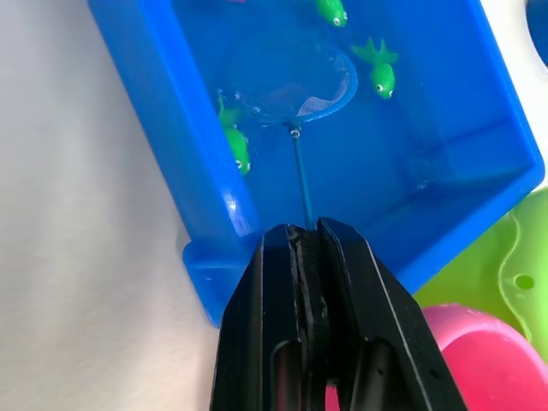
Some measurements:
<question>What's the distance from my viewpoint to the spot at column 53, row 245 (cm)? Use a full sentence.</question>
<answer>Relative to the camera, the spot at column 53, row 245 sits at a depth of 13.9 centimetres.</answer>
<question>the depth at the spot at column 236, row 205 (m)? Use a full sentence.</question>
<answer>The spot at column 236, row 205 lies at roughly 0.101 metres from the camera.</answer>
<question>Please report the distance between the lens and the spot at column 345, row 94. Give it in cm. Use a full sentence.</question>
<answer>The distance from the camera to the spot at column 345, row 94 is 18.0 centimetres.</answer>
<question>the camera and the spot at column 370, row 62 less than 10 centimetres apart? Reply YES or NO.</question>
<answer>NO.</answer>
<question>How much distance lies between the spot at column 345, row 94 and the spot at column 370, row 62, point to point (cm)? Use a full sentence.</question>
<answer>Going straight from the spot at column 345, row 94 to the spot at column 370, row 62 covers 5.3 centimetres.</answer>
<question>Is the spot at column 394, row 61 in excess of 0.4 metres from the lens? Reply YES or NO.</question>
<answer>NO.</answer>
